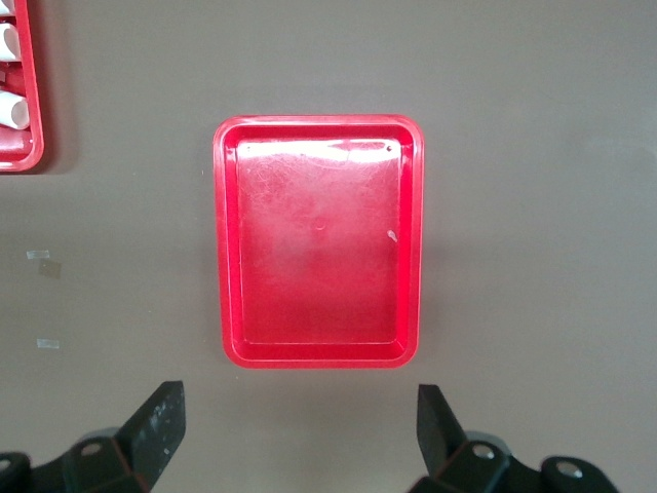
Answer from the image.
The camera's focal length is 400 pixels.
How far away from the viewer does the tray at pixel (319,241) sit?
a. 0.545 meters
b. 0.321 meters
a.
What depth does the camera see pixel (63,373) at?
a. 4.736 meters
b. 0.579 meters
c. 2.351 meters
d. 1.167 meters
b.
Give the 3D distance separating the tray at pixel (319,241) and pixel (39,150).
a. 1.117 meters
b. 0.375 meters
c. 0.647 meters
b.
Find the depth of pixel (107,347).
a. 1.520 meters
b. 0.573 meters
c. 0.351 meters
d. 0.933 meters
b.
